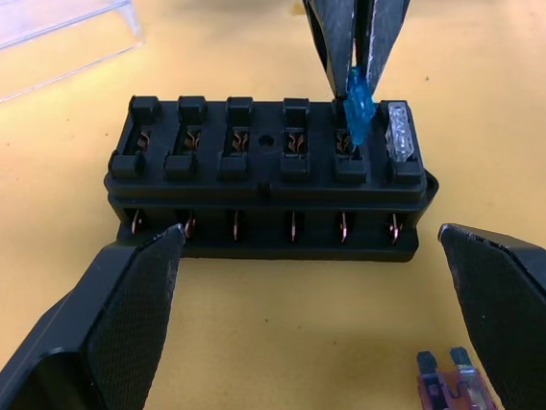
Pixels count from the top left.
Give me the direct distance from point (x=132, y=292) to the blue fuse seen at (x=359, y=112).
0.068 m.
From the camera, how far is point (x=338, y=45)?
0.096 m.
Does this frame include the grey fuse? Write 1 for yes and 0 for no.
1
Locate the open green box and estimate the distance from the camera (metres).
I'd need a view that shows the open green box, and this one doesn't.
